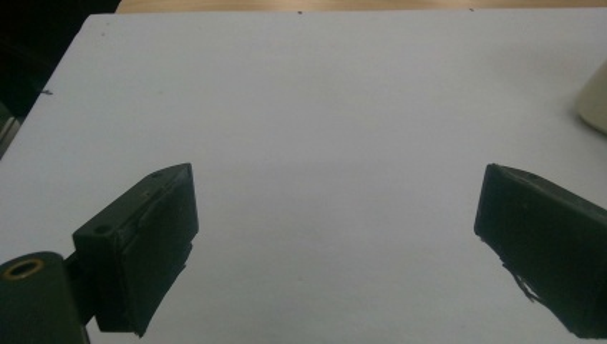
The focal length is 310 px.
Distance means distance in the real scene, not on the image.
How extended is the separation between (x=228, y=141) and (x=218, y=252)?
0.08 metres

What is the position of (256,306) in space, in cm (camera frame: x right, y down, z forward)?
(-2.0, 5.8, 13.5)

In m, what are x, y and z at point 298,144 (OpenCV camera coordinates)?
(-0.003, -0.018, 0.201)

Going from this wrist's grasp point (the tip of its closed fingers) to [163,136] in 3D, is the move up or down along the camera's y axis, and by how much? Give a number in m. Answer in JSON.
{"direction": "up", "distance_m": 0.025}

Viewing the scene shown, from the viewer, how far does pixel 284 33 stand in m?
0.29

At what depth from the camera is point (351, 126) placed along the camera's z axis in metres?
0.21

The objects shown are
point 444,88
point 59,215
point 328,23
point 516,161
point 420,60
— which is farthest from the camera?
point 328,23

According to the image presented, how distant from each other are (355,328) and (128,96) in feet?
0.69

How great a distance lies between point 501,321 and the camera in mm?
136

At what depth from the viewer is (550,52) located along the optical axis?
0.992 ft

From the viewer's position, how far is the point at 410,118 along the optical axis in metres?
0.22

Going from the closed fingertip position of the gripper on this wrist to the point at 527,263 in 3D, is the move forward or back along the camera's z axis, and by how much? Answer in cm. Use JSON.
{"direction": "back", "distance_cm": 3.2}

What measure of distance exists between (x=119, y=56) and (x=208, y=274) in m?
0.21

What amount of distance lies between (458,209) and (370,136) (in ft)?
0.23

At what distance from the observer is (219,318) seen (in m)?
0.13

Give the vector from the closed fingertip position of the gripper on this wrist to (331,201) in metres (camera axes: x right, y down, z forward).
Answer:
(0.006, 0.014, 0.062)

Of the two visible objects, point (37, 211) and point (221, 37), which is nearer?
point (37, 211)

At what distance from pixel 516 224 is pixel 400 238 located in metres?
0.08

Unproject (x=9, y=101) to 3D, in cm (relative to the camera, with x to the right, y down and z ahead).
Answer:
(-104.5, -25.3, 109.7)

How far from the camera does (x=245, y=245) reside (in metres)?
0.15

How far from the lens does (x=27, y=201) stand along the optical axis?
0.532ft

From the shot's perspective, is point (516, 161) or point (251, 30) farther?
point (251, 30)

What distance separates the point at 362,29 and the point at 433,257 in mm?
240

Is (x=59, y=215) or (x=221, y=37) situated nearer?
(x=59, y=215)

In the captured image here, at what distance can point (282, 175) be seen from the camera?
0.18m

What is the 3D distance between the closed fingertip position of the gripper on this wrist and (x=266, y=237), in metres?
0.06

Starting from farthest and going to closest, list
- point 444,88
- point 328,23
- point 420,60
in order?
point 328,23 > point 420,60 > point 444,88
